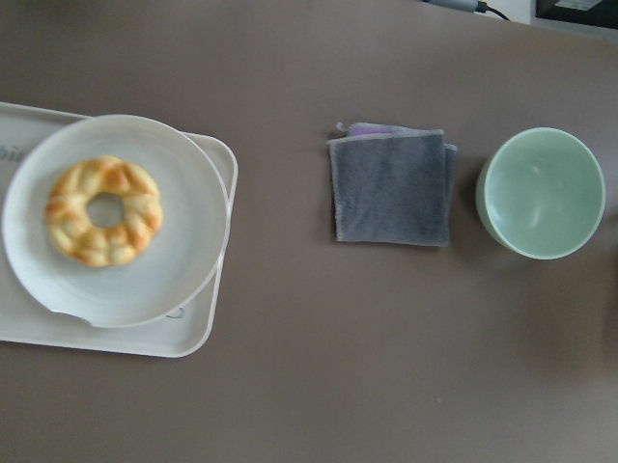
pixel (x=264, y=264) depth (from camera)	46.2 cm
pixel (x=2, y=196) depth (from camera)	42.7 cm
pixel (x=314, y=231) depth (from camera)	47.1 cm
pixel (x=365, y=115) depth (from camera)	48.4 cm
